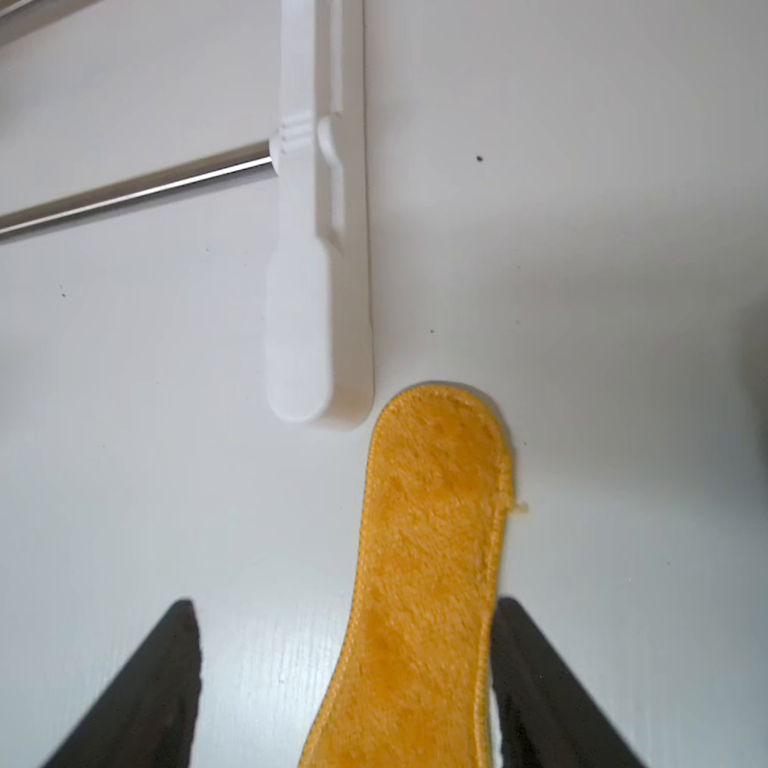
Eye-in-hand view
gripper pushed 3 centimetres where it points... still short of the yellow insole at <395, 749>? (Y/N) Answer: Y
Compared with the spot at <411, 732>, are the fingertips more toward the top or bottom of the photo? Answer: top
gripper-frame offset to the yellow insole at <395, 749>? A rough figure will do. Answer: right 2 centimetres / down 13 centimetres / forward 5 centimetres
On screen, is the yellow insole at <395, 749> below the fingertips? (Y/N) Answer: Y
